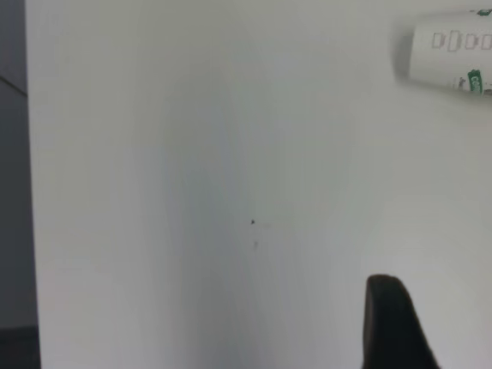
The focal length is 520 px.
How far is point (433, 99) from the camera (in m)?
0.522
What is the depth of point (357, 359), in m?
0.475
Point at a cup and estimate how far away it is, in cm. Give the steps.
Position in the image: (476, 57)
Edges: (470, 10), (470, 93)
Size in pixels = 93 − 10 = 83 px
Actual size ≈ 7.2 cm
Depth = focal length × actual size / size in pixels = 520 × 7.2 / 83 = 45.1 cm
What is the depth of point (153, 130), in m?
0.543
